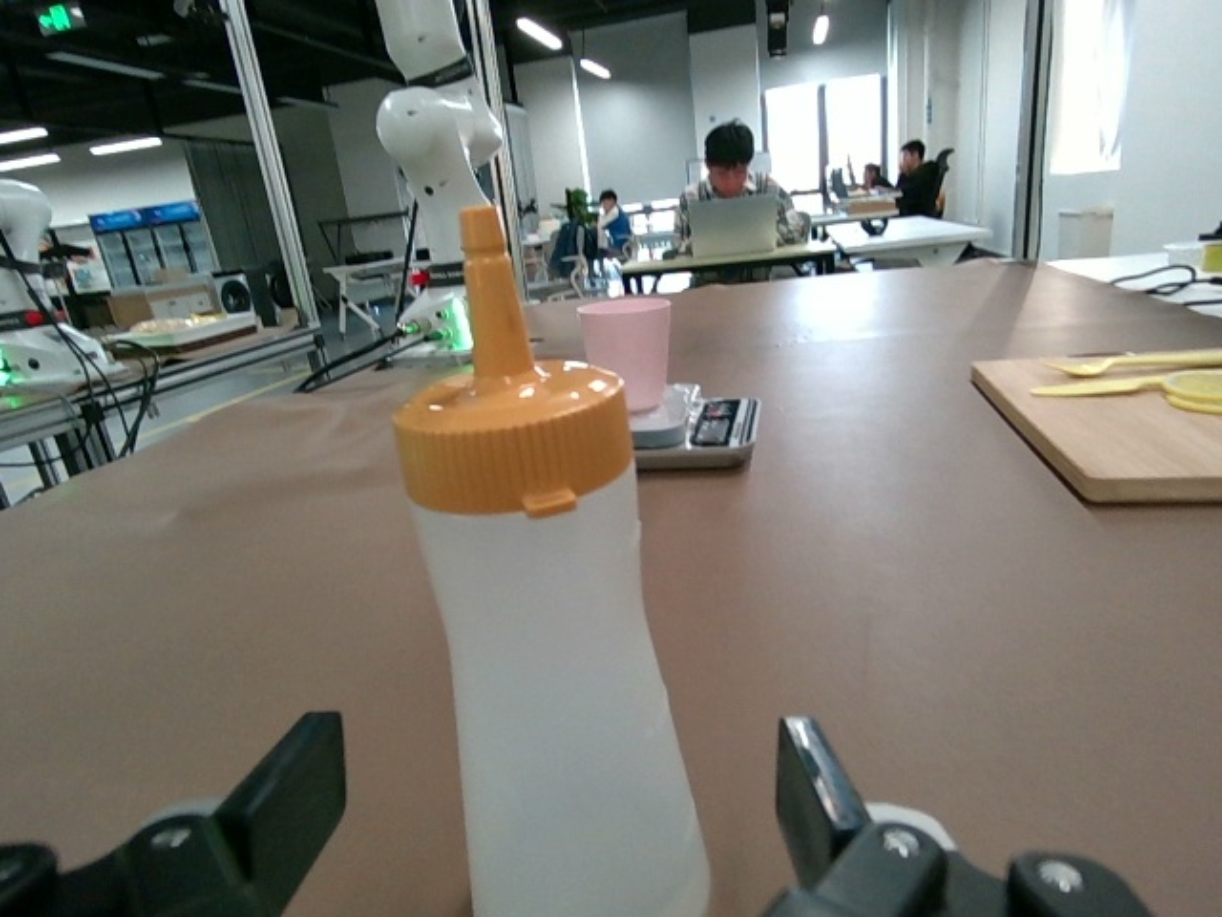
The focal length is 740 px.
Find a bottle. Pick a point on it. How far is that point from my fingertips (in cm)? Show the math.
Where the fingertips would meet: at (567, 731), depth ≈ 16.4 cm
Bottle: at (545, 648), depth ≈ 14.7 cm
Forward = object depth - fingertip depth = 14.7 - 16.4 = -1.7 cm
Right of the fingertips ≈ -0.3 cm
Down from the fingertips ≈ -2.3 cm
Straight-line distance = √(forward² + right² + down²) = √((-1.7)² + (-0.3)² + (-2.3)²) = 2.9 cm
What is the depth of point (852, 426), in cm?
62.7
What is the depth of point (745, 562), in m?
0.41
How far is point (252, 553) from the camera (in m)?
0.51
